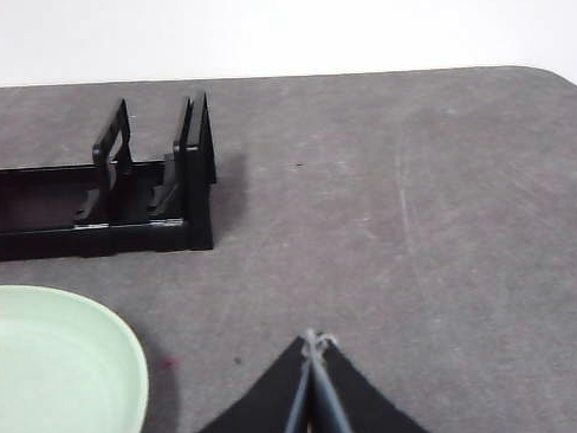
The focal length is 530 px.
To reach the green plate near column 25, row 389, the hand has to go left.
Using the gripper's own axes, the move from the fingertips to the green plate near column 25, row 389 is 14.9 cm left, 9.6 cm down and 11.5 cm forward.
